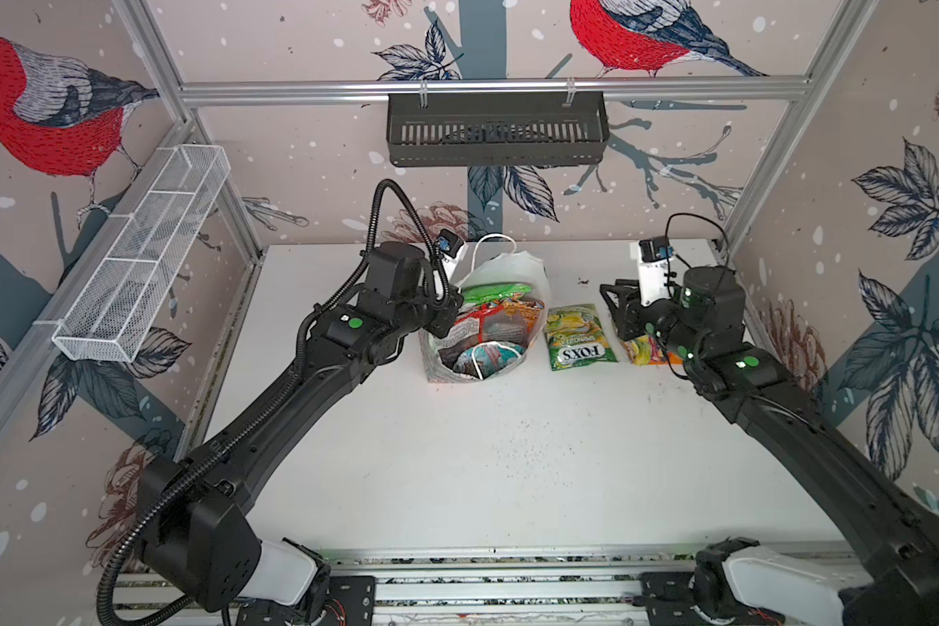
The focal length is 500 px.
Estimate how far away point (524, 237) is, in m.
1.25
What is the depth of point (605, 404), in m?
0.96
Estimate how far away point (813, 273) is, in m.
0.94
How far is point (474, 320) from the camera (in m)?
0.87
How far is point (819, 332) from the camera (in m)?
0.94
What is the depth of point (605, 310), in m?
1.11
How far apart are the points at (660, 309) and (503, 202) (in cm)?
59.6
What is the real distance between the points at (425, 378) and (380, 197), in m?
0.50
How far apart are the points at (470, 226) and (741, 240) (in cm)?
66.8
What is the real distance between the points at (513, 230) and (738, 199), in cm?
53.4
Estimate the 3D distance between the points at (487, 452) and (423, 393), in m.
0.17
